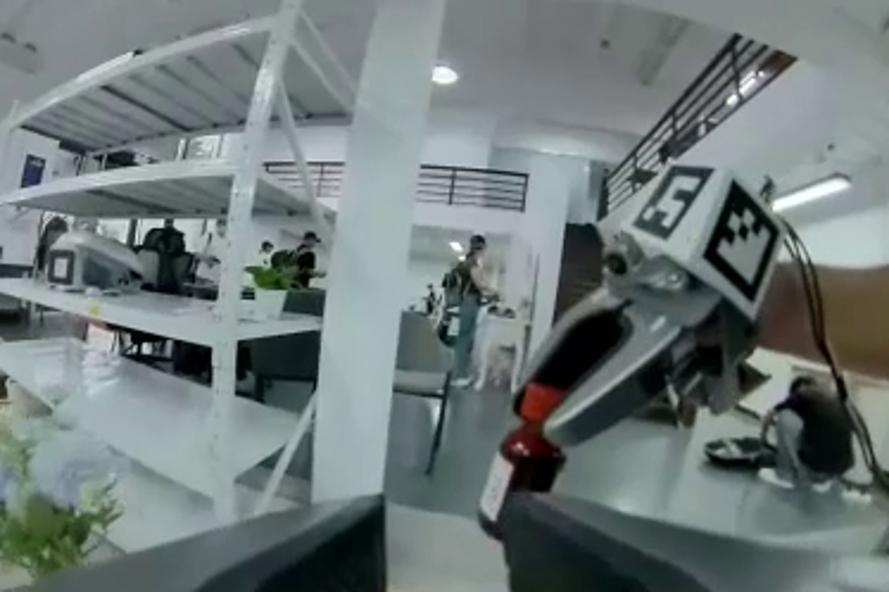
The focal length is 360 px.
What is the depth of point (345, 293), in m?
1.22
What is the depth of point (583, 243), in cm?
604.5
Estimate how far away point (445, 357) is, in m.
1.69
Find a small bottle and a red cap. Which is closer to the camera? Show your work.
Small bottle: at (528, 462), depth ~ 20.0 cm
Red cap: at (538, 398), depth ~ 22.4 cm
Comparison: 20.0 < 22.4
Answer: small bottle
